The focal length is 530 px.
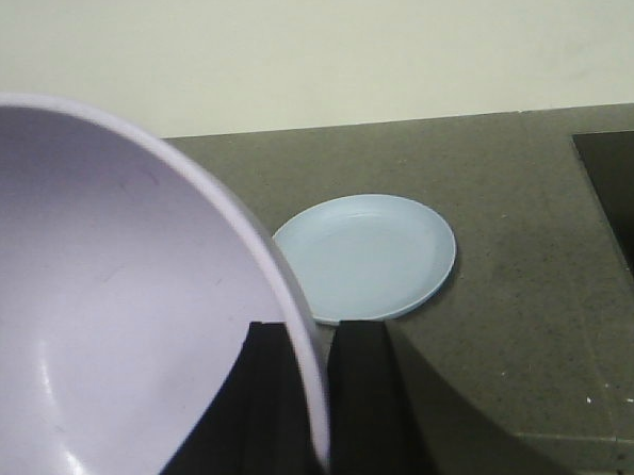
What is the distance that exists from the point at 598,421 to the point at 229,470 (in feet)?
1.445

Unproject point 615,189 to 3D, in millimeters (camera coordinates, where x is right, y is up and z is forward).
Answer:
(369, 60, 655)

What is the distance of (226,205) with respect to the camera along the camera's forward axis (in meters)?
0.105

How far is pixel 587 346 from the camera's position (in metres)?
0.484

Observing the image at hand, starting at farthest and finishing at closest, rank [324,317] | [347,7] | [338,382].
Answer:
1. [347,7]
2. [324,317]
3. [338,382]

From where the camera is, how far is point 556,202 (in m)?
0.657

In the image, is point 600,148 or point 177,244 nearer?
point 177,244

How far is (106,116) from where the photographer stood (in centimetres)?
11.3

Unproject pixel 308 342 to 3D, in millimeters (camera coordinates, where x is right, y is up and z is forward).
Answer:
(-1, -19, 96)

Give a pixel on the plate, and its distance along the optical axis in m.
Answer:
(366, 251), 0.619 m

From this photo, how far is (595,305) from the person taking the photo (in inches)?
20.54

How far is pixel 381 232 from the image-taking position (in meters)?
0.633

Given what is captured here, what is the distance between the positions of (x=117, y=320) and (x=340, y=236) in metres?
0.487

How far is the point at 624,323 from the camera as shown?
1.635ft

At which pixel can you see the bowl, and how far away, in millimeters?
[109, 299], 162 millimeters

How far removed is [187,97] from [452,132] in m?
0.481

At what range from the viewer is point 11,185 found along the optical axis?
5.62 inches

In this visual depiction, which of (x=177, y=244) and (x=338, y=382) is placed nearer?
(x=338, y=382)

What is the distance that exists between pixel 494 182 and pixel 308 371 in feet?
2.208
